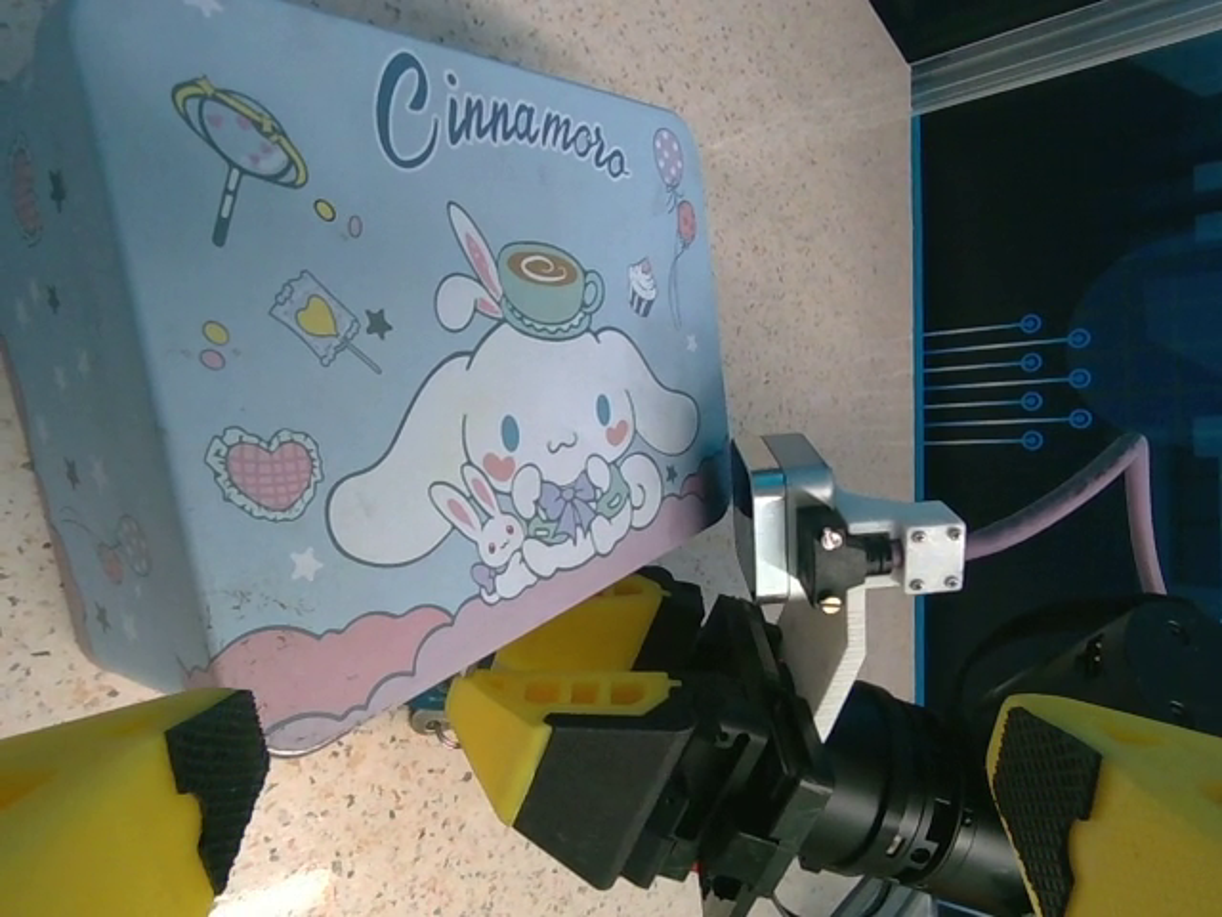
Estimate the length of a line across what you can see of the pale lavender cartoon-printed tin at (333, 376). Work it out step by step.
True span: about 18.2 cm
Edge pixels: (12, 376), (720, 376)
Apparent span = 720 - 12 = 708 px
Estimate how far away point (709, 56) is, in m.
0.396
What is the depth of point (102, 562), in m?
0.143
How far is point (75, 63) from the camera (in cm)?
10.4
